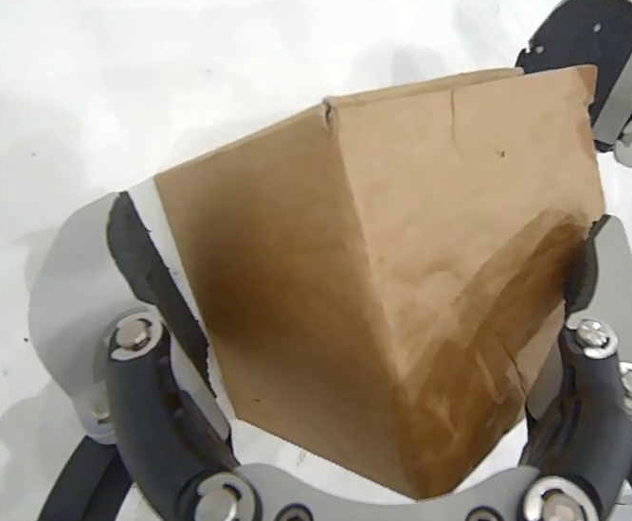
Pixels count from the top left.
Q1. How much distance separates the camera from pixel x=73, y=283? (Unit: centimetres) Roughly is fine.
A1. 9 cm

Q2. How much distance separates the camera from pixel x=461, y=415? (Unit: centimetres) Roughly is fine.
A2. 10 cm

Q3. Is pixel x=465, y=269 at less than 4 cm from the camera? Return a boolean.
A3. false

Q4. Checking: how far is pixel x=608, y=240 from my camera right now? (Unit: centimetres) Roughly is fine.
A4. 10 cm

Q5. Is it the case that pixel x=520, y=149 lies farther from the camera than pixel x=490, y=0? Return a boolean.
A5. false

